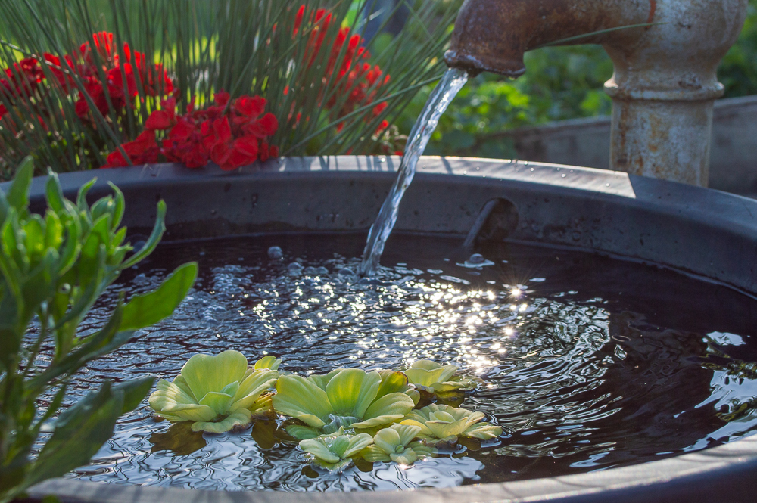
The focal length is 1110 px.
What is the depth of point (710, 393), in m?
0.816
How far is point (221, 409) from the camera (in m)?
0.779
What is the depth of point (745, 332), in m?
0.910
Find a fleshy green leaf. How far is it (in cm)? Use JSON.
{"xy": [159, 299], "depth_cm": 58.2}
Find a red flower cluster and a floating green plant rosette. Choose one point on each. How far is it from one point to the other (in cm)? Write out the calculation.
Red flower cluster: at (204, 135), depth ≈ 119.0 cm
Floating green plant rosette: at (341, 400), depth ≈ 78.5 cm
Gap across the image ≈ 27.9 cm
Depth gap = 119.0 − 78.5 = 40.5 cm
Distance = √(gap across the image² + depth gap²) = √(27.9² + 40.5²) = 49.2 cm
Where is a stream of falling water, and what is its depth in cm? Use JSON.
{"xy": [410, 165], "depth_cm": 110.6}
